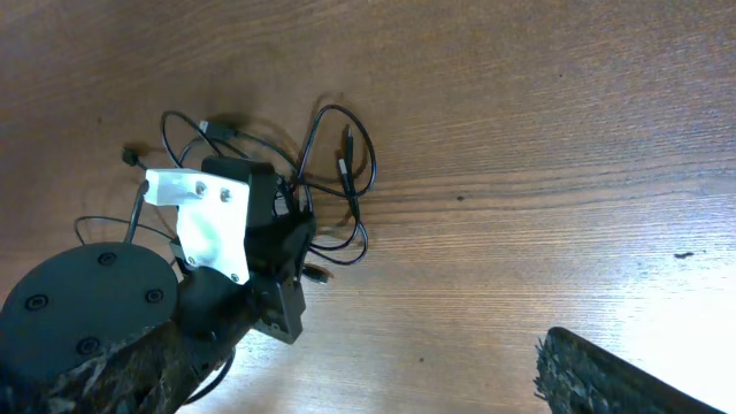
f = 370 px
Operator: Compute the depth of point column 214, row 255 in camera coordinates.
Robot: 241 mm.
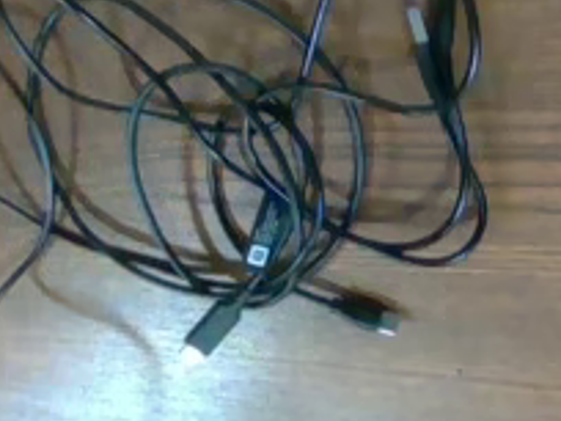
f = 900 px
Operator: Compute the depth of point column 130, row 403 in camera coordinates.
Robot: 455 mm.
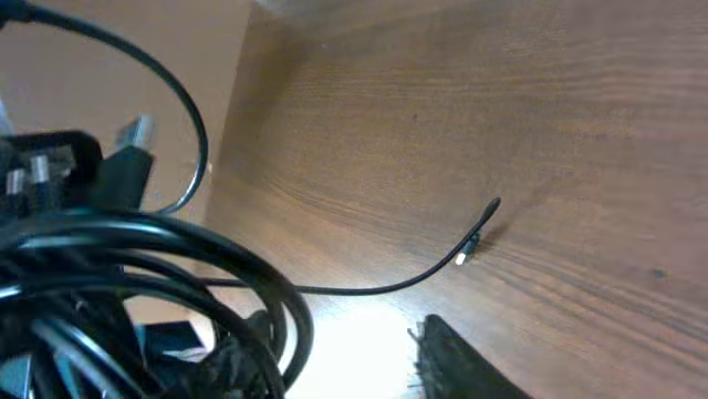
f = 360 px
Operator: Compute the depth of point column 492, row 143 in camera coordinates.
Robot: 335 mm.
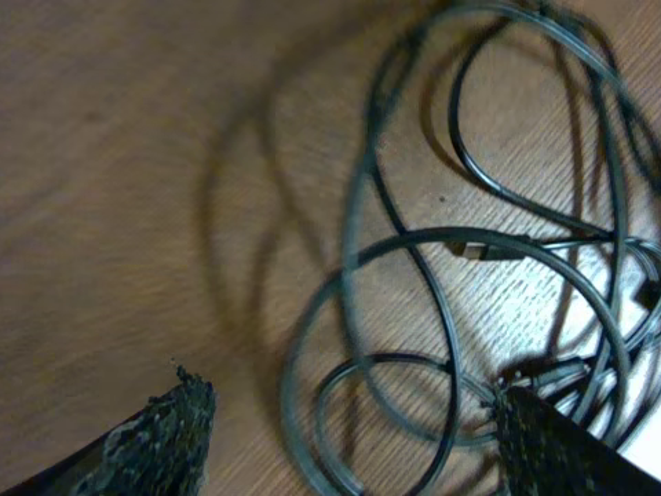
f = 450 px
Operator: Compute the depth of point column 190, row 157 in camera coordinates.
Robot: 148 mm.
